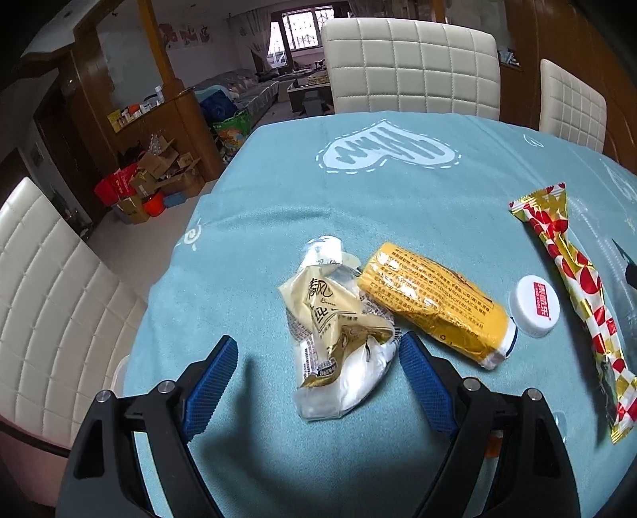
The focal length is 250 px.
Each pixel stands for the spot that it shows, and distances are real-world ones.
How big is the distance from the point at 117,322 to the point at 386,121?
61.6 cm

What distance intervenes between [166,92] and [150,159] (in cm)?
58.2

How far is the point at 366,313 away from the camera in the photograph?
4.00 inches

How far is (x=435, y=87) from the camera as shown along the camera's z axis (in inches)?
14.24

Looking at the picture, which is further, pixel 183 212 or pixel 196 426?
pixel 183 212

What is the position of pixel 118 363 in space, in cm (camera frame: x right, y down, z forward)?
(-42.1, 19.5, 35.8)

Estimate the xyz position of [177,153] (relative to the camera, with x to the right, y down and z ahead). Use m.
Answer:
(-1.199, -0.995, 1.657)

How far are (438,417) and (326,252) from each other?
0.103 metres

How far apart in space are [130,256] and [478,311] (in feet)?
7.068

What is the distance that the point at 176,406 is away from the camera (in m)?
0.063

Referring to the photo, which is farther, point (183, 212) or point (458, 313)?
point (183, 212)

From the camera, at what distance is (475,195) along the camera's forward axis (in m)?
0.179

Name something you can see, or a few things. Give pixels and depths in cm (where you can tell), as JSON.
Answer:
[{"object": "yellow wrapper", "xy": [433, 307], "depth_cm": 10.0}, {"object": "white bottle cap", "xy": [535, 305]}]

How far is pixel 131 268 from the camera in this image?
56.99 inches

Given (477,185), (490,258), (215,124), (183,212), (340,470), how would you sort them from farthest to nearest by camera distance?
(215,124) > (183,212) > (477,185) > (490,258) > (340,470)

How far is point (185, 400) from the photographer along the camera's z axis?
0.064 m

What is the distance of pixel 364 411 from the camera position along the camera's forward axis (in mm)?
101

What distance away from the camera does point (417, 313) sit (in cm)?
10.4
